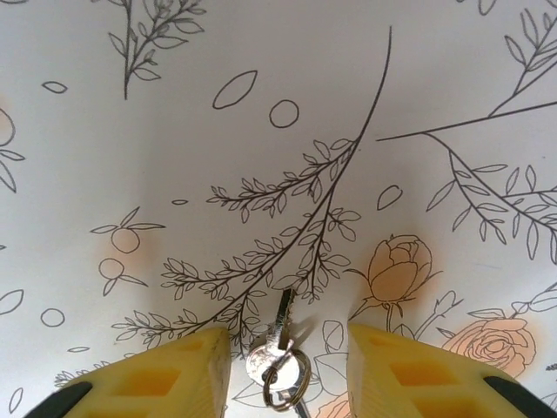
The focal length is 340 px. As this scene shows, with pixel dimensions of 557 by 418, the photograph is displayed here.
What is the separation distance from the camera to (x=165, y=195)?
0.253 feet

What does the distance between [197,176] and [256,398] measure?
6.8 centimetres

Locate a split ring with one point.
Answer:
(287, 380)

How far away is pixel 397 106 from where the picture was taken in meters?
0.071

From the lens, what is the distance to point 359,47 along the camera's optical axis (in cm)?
6.7

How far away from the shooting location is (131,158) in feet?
0.243

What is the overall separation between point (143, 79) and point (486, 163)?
7.6cm

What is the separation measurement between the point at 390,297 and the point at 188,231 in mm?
53

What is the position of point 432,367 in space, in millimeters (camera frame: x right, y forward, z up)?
(31, 69, -32)

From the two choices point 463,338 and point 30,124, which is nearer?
point 30,124

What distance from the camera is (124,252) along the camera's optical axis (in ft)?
0.268

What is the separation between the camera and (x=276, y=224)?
0.262ft

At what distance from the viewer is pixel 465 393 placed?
58mm

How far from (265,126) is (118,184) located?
35 mm

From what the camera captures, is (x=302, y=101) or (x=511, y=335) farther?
(x=511, y=335)

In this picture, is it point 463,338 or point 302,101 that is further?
point 463,338

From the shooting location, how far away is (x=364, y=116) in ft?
0.235

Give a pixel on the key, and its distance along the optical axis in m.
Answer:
[280,331], 0.090 m

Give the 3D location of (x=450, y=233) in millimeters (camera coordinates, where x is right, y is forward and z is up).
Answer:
(41, 81, -6)
